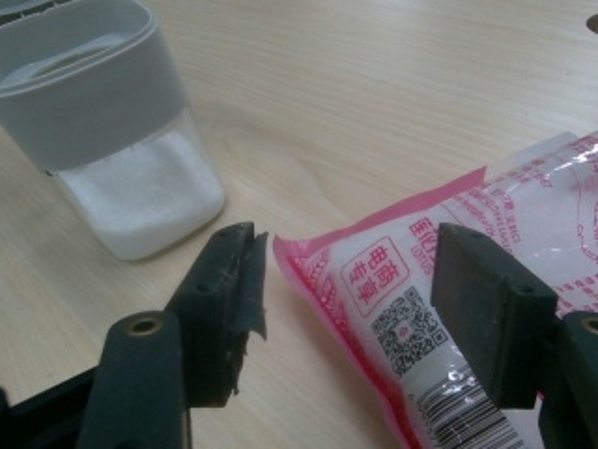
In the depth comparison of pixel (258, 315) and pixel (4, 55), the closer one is pixel (258, 315).
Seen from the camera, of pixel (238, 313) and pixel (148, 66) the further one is pixel (148, 66).
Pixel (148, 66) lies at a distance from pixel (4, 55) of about 0.073 metres.
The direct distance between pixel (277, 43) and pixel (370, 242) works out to 0.283 metres.
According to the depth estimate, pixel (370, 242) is 0.156 metres from the camera.
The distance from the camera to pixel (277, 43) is 0.375 metres.
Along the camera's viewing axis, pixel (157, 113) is 0.168 metres out.
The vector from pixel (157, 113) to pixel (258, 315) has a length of 0.116 metres.
